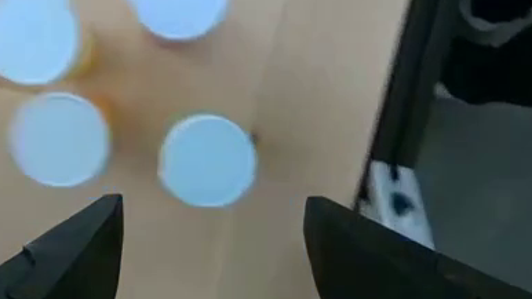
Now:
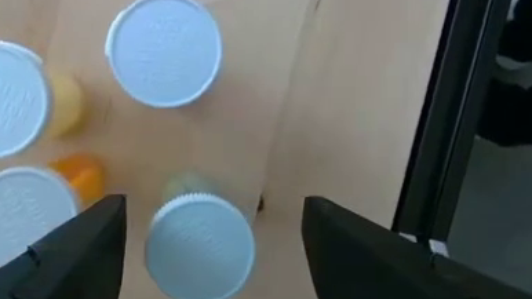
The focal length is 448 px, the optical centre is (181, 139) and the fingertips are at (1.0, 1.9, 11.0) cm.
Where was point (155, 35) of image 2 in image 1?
out of view
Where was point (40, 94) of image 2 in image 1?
[70, 29]
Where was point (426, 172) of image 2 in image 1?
[397, 110]
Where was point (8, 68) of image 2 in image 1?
[44, 5]
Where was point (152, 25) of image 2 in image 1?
out of view
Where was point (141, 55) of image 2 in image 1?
out of view
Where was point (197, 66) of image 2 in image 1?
[206, 4]
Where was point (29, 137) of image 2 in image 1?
[63, 66]
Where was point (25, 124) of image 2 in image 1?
[59, 55]
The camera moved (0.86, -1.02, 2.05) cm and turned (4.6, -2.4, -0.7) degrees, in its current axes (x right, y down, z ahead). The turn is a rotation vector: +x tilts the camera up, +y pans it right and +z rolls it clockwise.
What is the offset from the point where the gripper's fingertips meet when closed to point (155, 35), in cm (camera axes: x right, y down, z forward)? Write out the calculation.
Match in image 1: out of view, so can't triangulate
Depth ≈ 10.1 cm
Right of the camera = (x − centre x) × depth ÷ focal length = (155 − 181) × 10.1 ÷ 448 = -0.6 cm
Down from the camera = (y − centre y) × depth ÷ focal length = (35 − 139) × 10.1 ÷ 448 = -2.3 cm
Offset = (right, down, depth) − fingertips = (-0.6, -2.3, 10.1) − (1.0, 1.9, 11.0) = (-1.6, -4.2, -0.9) cm
Between the fingers? no
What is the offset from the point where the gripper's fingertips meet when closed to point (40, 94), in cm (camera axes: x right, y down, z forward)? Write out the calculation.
Match in image 1: (70, 29)
Lens distortion: small
Without the rotation = (70, 29) rotated by (-4.6, 2.4, 0.7) degrees = (92, 66)
Disparity in x = 92 − 40 = 52 px
Pixels from centre = 92 − 181 = -89 px
Depth = (focal length × move right − pixels from centre × move ahead) ÷ disparity = (448 × 0.86 − (-89) × 2.05) ÷ 52 = (385.28 − (-182.45)) ÷ 52 = 567.73 ÷ 52 = 10.9 cm
Right of the camera = (x − centre x) × depth ÷ focal length = (40 − 181) × 10.9 ÷ 448 = -3.4 cm
Down from the camera = (y − centre y) × depth ÷ focal length = (94 − 139) × 10.9 ÷ 448 = -1.1 cm
Offset = (right, down, depth) − fingertips = (-3.4, -1.1, 10.9) − (1.0, 1.9, 11.0) = (-4.4, -3.0, -0.1) cm
Between the fingers? no
